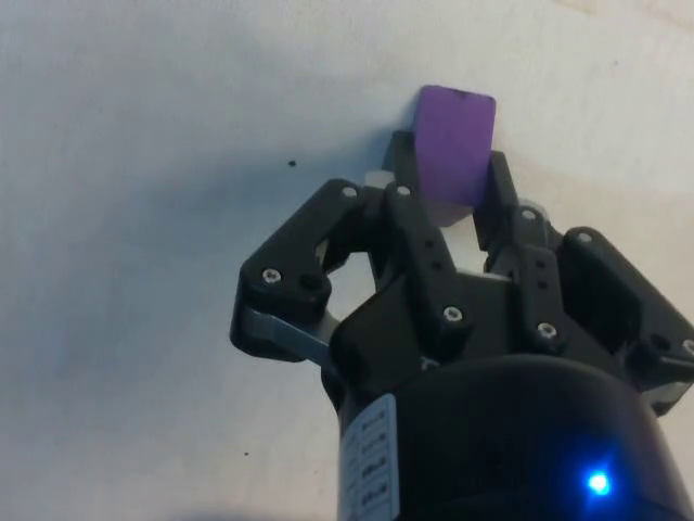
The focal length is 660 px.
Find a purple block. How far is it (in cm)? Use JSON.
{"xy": [453, 122], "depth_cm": 24.3}
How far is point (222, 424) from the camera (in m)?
0.352
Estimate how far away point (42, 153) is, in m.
0.253
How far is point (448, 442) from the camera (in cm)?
10.7
